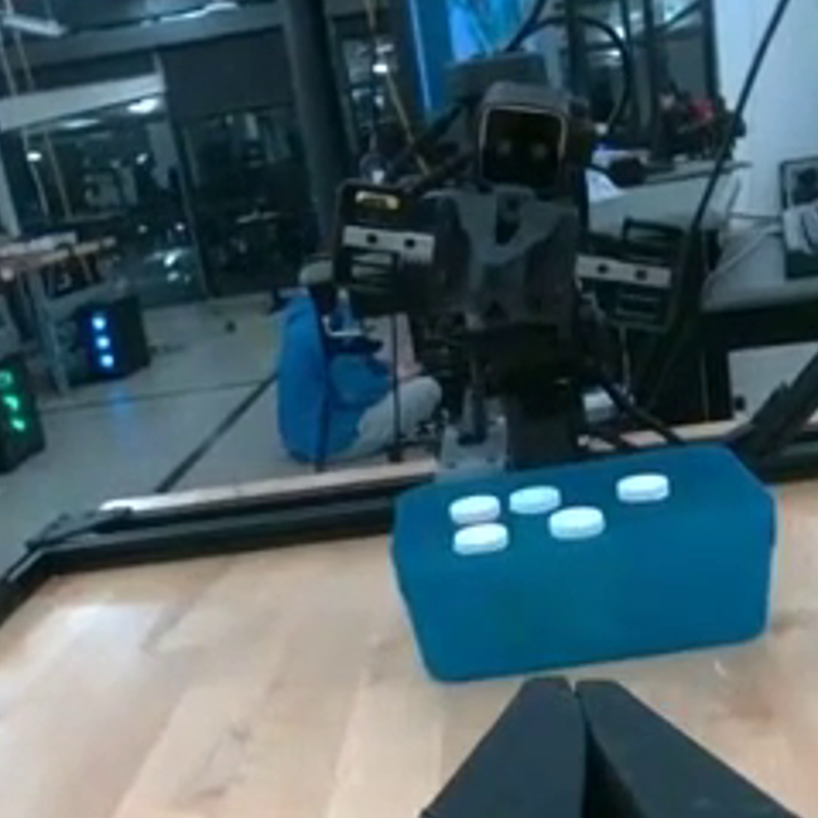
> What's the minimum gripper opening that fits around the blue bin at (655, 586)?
approximately 17.5 cm
